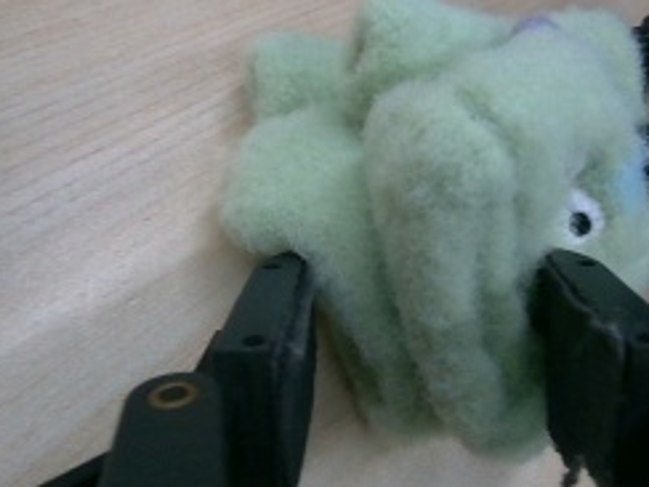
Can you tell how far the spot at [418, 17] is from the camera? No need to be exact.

Estimated at 4 in.

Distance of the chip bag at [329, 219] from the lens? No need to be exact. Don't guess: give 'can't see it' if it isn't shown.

can't see it

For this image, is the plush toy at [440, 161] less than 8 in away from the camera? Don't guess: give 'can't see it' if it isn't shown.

Yep

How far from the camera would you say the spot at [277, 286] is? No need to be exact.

Estimated at 3 in.

